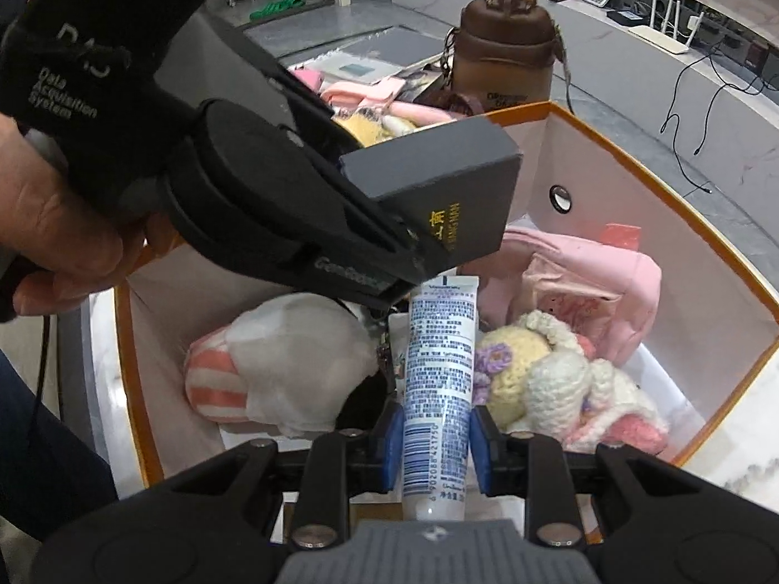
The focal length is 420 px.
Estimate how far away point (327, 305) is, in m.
0.23
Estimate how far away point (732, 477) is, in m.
0.23
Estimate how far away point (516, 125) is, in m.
0.25
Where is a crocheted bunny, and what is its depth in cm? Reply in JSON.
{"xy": [562, 380], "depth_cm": 17.4}
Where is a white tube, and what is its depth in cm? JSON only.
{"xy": [439, 385], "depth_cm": 13.7}
